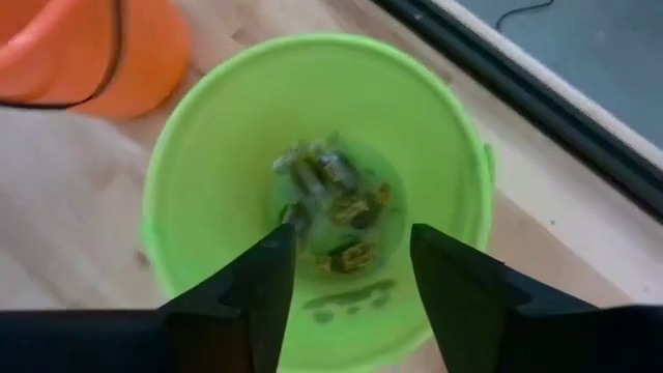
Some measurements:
Give the vertical distance between the gripper's pointing direction and the lime green bucket located at column 312, row 86 in the hand-mounted camera view.
Up: 4.2 centimetres.
Need to align with the orange bucket located at column 95, row 53: what's my horizontal and vertical correction?
Left: 13.2 centimetres and up: 5.9 centimetres.
State whether the lime green bucket located at column 312, row 86 appears left or right of the gripper.
Left.
how far is the orange bucket located at column 95, row 53 in front of gripper along the direction its pointing
Approx. 9.0 centimetres.
how far forward along the gripper's pointing direction is the lime green bucket located at column 312, row 86 relative to the finger tips
Approx. 9.0 centimetres.
